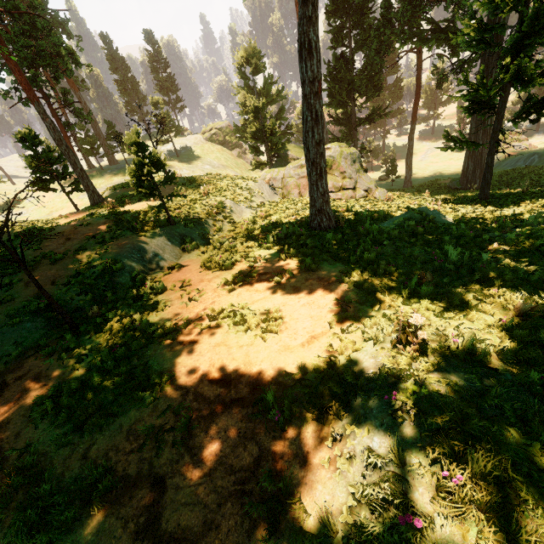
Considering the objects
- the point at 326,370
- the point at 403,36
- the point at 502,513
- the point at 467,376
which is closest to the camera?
the point at 502,513

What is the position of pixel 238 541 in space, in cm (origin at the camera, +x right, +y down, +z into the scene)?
(-37, 295, 298)

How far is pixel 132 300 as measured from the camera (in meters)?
7.89

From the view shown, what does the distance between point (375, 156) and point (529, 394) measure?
58330 mm

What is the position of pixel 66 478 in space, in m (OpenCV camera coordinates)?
(-2.95, 2.96, 3.91)

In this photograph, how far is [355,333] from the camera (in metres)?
5.04

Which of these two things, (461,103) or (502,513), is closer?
(502,513)

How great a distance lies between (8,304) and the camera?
25.1 ft

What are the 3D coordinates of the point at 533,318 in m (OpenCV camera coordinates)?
(4.28, 0.76, 4.45)

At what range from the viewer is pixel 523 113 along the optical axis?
1295 centimetres

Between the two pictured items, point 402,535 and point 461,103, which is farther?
point 461,103

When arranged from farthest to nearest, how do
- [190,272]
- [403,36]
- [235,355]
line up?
[403,36], [190,272], [235,355]

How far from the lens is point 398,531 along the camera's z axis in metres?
2.43

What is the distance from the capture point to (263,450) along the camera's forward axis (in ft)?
12.3

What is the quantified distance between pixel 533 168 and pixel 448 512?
36595 millimetres

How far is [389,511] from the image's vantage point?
2572 mm

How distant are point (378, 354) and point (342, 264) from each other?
3750 mm

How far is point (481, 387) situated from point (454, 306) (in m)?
2.26

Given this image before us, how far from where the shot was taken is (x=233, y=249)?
10.4 m

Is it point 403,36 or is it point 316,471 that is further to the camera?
point 403,36

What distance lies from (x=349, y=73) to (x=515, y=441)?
37754 mm

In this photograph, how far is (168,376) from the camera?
5.23 m

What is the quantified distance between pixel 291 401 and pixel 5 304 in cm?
860
